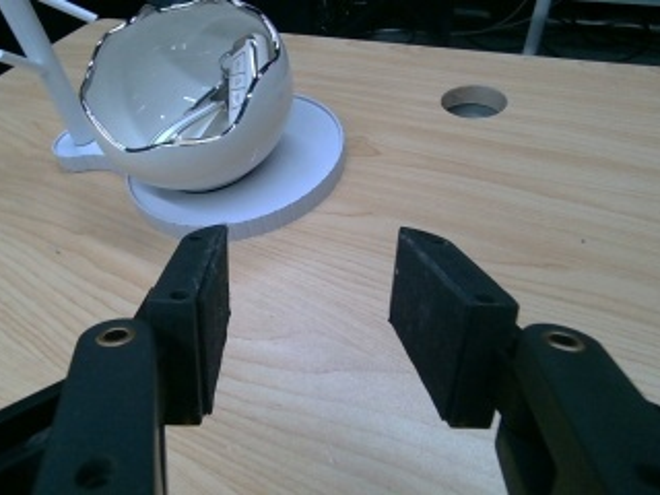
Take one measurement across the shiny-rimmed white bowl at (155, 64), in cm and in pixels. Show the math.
Real size ≈ 13.5 cm
Opposite edges: (81, 94), (291, 94)
Size in pixels = 291 - 81 = 210 px
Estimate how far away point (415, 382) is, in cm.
21.4
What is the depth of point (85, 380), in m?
0.060
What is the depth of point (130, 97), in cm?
33.0
